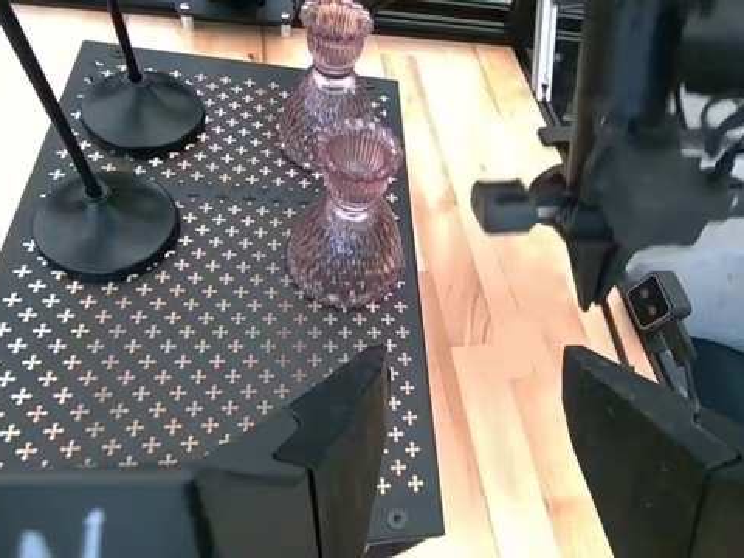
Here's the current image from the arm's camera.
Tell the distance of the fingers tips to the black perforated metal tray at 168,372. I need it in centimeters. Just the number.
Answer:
19.3
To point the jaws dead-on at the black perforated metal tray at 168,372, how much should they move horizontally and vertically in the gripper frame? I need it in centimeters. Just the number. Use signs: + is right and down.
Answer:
(-13.9, 6.8)
